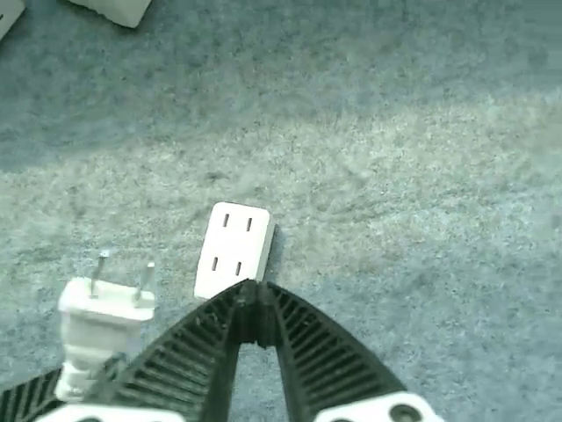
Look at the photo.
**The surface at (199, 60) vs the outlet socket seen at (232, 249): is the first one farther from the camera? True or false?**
true

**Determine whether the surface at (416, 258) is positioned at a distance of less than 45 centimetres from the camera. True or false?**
true

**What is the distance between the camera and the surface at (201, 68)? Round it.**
The estimated depth of the surface at (201, 68) from the camera is 24 centimetres.

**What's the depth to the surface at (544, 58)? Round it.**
The distance from the camera to the surface at (544, 58) is 23 centimetres.

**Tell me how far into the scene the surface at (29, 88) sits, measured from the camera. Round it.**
The distance from the camera to the surface at (29, 88) is 23 centimetres.

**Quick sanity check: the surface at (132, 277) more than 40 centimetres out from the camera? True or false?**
false

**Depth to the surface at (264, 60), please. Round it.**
Along the camera's viewing axis, the surface at (264, 60) is 24 centimetres out.

